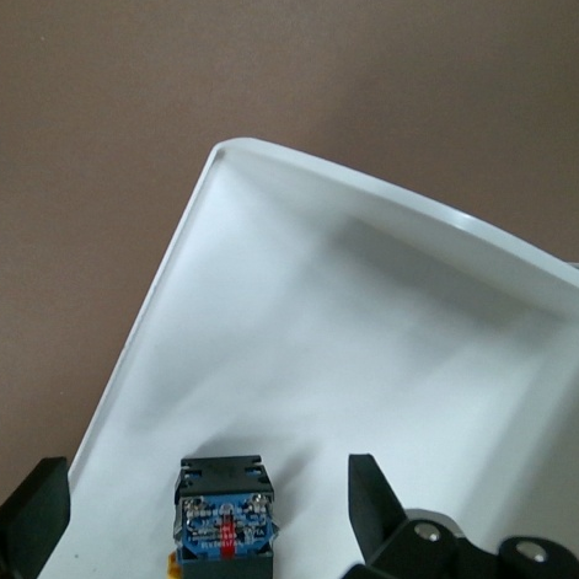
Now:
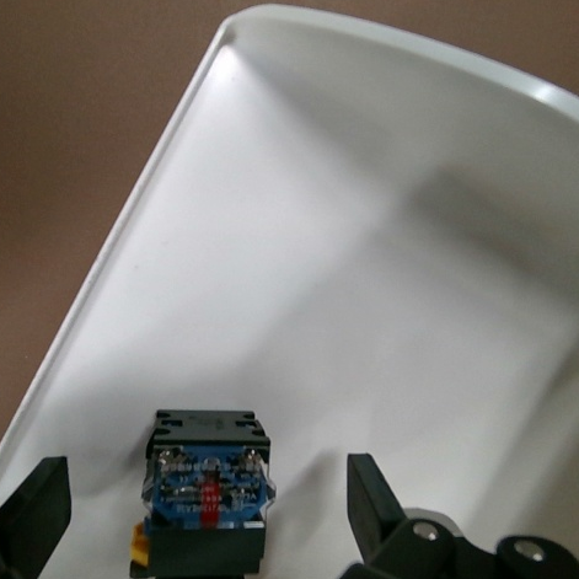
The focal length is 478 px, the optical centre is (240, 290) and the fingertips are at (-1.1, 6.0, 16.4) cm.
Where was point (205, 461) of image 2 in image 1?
[221, 507]
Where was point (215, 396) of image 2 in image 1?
[228, 445]
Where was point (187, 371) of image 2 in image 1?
[203, 427]
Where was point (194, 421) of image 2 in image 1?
[211, 470]
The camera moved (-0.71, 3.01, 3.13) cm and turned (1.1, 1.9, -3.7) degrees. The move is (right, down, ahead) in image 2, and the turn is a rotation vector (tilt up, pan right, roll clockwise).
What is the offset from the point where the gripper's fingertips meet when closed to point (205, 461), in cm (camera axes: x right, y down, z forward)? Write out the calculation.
Match in image 1: (221, 507)
Lens distortion: small
Corrected for the turn = (221, 507) rotated by (-1.1, -1.9, 3.7) degrees = (190, 516)
Parallax in y = 516 - 461 = 55 px
Pixels from centre = 516 - 290 = 226 px
Depth = (focal length * move down - pixels from centre * move ahead) / parallax = (478 * 3.01 - 226 * 3.13) / 55 = (1438.78 - 707.38) / 55 = 731.4 / 55 = 13.3 cm
Right of the camera = (x - centre x) * depth / focal length = (205 - 240) * 13.3 / 478 = -1.0 cm
Down from the camera = (y - centre y) * depth / focal length = (461 - 290) * 13.3 / 478 = 4.8 cm
Offset = (right, down, depth) - fingertips = (-1.0, 4.8, 13.3) - (-1.1, 6.0, 16.4) = (0.1, -1.2, -3.1) cm
Between the fingers? maybe
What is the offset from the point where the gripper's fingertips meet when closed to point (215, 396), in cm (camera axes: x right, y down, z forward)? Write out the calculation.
Match in image 1: (228, 445)
Lens distortion: small
Corrected for the turn = (228, 445) rotated by (-1.1, -1.9, 3.7) degrees = (202, 454)
Parallax in y = 454 - 396 = 58 px
Pixels from centre = 454 - 290 = 164 px
Depth = (focal length * move down - pixels from centre * move ahead) / parallax = (478 * 3.01 - 164 * 3.13) / 58 = (1438.78 - 513.32) / 58 = 925.46 / 58 = 16.0 cm
Right of the camera = (x - centre x) * depth / focal length = (215 - 240) * 16.0 / 478 = -0.8 cm
Down from the camera = (y - centre y) * depth / focal length = (396 - 290) * 16.0 / 478 = 3.5 cm
Offset = (right, down, depth) - fingertips = (-0.8, 3.5, 16.0) - (-1.1, 6.0, 16.4) = (0.3, -2.5, -0.4) cm
Between the fingers? no
